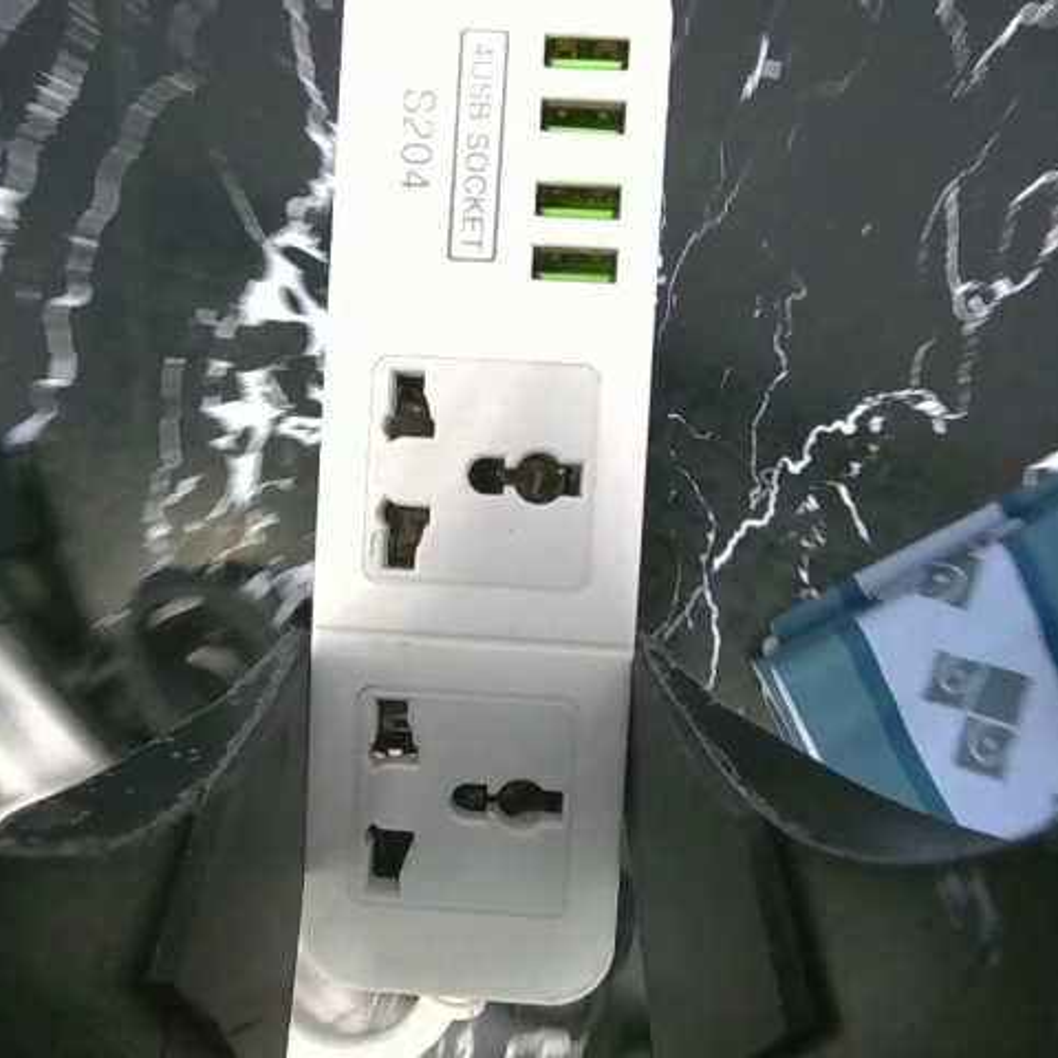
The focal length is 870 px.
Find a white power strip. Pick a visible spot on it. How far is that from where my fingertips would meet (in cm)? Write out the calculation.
Where the fingertips would meet: pixel (472, 651), depth ≈ 14.9 cm
White power strip: pixel (501, 155), depth ≈ 12.9 cm
Ahead = object depth - fingertip depth = 12.9 - 14.9 = -2.0 cm
Right of the fingertips ≈ 0.5 cm
Down from the fingertips ≈ -7.7 cm
Straight-line distance = √(ahead² + right² + down²) = √((-2.0)² + 0.5² + (-7.7)²) = 8.0 cm
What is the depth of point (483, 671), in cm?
13.1
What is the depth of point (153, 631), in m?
0.251
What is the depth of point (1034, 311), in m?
0.240
